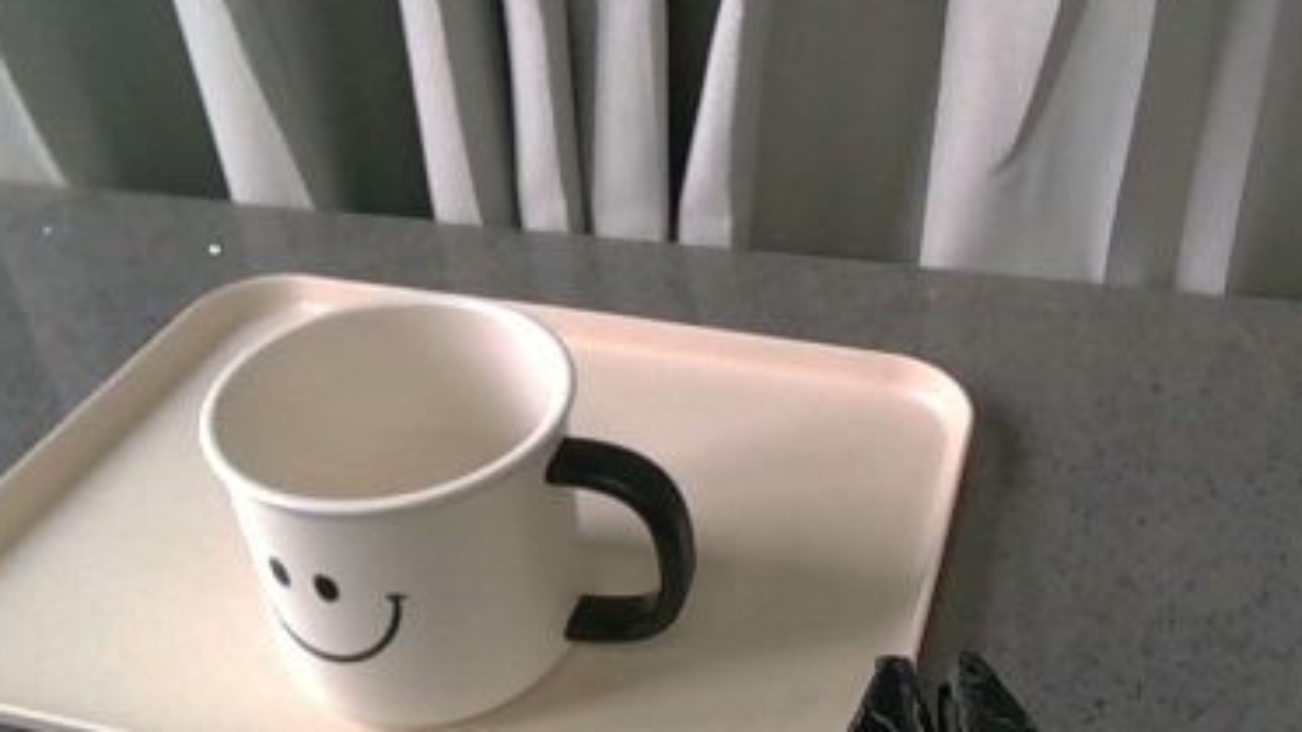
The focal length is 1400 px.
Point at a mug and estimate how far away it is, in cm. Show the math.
Pixel: (393, 457)
Edges: (362, 307), (531, 684)
Size in the image = √((531 - 362)² + (684 - 307)²) = 413 px
True size ≈ 11.6 cm
Distance = focal length · true size / size in the image = 1400 · 11.6 / 413 = 39.3 cm
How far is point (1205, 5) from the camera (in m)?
0.495
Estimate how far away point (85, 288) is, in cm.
58.1
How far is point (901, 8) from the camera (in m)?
0.544
